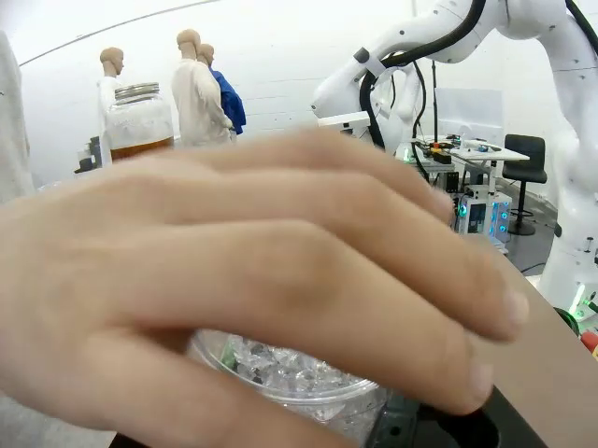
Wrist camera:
**What is the depth value of the spot at pixel (584,117)? (in m) Round it.**
0.4 metres

**how far away is the spot at pixel (64,21) from the spot at pixel (470,78)
(in m) Round it.**
4.9 metres

**Need the farther of the spot at pixel (338,113) and the spot at pixel (470,78) from the camera.**
the spot at pixel (470,78)

**Tell me the distance between the camera and the spot at pixel (64,21). (in m) Round it.**
2.5 metres

**Pick the farther one: the spot at pixel (543,323) or the spot at pixel (302,73).**
the spot at pixel (302,73)

**Give me the range from the camera to the spot at pixel (532,269). (in m) Round it.**
2.2 metres

**Based on this photo, what's the distance between the spot at pixel (543,323) and the spot at pixel (338,113)? (in m) Round it.**
0.5 metres

**how far between the spot at pixel (584,117) and the spot at pixel (302,73)
(in m) Round it.**
3.3 metres

